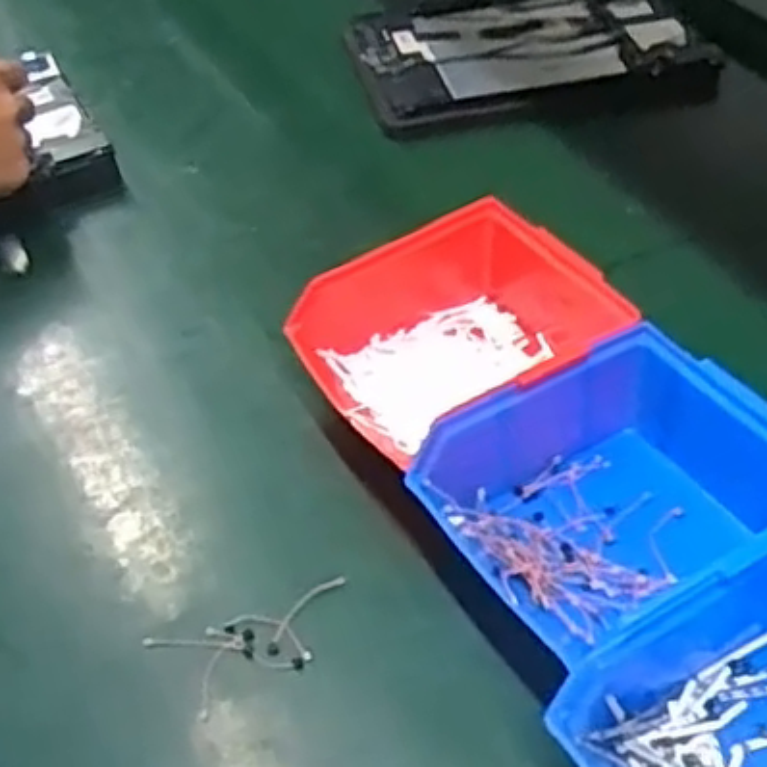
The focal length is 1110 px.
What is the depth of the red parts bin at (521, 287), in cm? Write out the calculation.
Edges: (323, 395), (567, 243)
True size: about 14.8 cm
Size in pixels = sqrt((567 - 323)^2 + (395 - 243)^2) = 287 px
Distance = focal length * true size / size in pixels = 1110 * 14.8 / 287 = 57.2 cm
